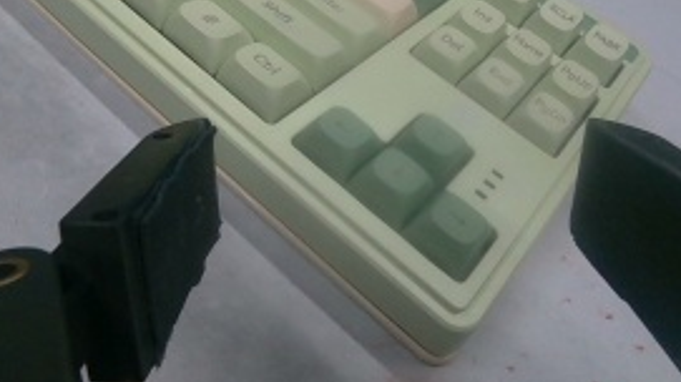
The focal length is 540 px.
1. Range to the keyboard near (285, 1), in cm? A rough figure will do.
Approximately 18 cm.
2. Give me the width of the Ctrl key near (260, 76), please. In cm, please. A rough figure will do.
2 cm wide.
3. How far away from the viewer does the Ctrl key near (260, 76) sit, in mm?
Its depth is about 149 mm.
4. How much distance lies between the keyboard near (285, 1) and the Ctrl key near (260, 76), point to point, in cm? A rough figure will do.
Best guess: 4 cm.
